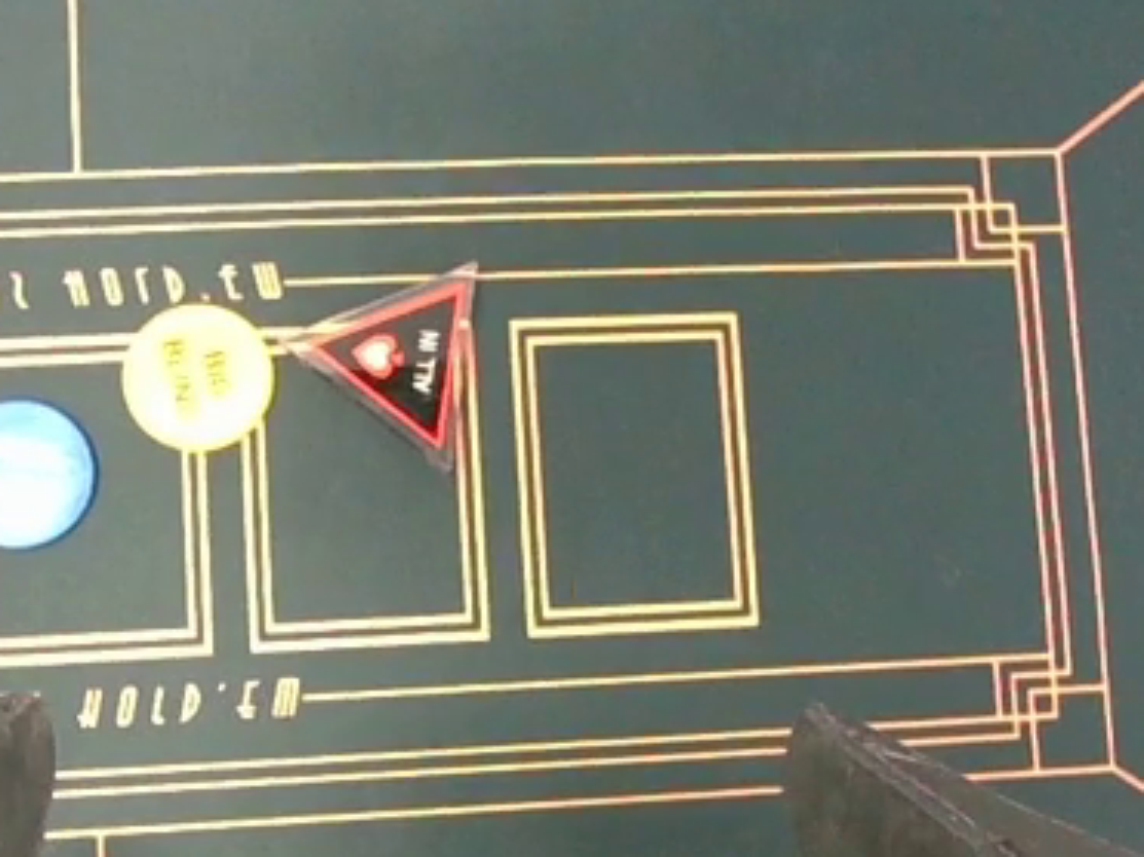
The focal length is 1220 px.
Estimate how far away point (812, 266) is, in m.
0.420
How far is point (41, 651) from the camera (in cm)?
39.6
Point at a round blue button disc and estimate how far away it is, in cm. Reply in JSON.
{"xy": [20, 470], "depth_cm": 39.6}
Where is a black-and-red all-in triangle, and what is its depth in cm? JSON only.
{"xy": [396, 356], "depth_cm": 40.3}
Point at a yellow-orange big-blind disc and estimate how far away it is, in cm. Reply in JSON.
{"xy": [195, 362], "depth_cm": 40.2}
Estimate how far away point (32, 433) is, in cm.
39.7
